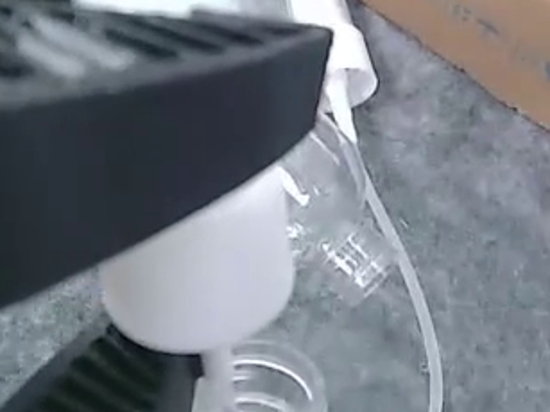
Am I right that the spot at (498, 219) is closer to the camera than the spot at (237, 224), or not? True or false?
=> false
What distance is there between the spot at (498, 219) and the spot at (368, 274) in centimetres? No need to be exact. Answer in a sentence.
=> The Euclidean distance from the spot at (498, 219) to the spot at (368, 274) measures 4 cm.
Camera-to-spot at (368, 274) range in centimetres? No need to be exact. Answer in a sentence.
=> In this image, the depth of the spot at (368, 274) is roughly 22 cm.
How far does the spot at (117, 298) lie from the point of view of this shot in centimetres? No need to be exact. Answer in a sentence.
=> The distance from the camera to the spot at (117, 298) comes out to 10 cm.
